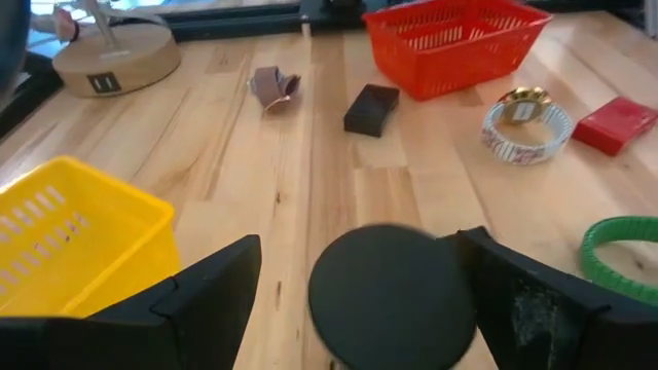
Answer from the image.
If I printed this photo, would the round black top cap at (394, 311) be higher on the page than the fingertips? No.
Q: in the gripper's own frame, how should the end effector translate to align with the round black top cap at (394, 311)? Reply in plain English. It needs 0.006 m right and 0.004 m down.
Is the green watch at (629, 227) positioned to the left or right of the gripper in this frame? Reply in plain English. Should be right.
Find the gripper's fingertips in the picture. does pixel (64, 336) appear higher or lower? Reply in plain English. In the picture, pixel (64, 336) appears lower than the gripper's fingertips.
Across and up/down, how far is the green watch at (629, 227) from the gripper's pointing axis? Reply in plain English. Go 0.169 m right and 0.035 m down.
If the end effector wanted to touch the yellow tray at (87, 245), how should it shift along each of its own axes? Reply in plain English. The gripper should go 0.180 m left, 0.060 m down and 0.105 m forward.
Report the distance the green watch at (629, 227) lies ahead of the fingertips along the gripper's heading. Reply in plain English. 0.082 m along the approach axis.
